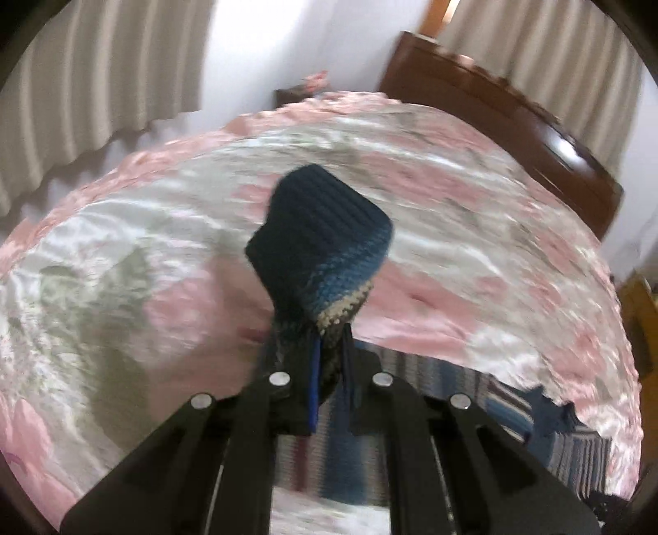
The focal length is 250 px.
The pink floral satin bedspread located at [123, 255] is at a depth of 7.9 inches.
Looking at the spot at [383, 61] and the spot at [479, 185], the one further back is the spot at [383, 61].
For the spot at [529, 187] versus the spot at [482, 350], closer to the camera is the spot at [482, 350].
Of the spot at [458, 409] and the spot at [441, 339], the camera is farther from the spot at [441, 339].
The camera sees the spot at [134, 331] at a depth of 6.5 inches.
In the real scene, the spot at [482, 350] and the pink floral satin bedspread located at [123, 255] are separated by 17.8 inches, point to point.
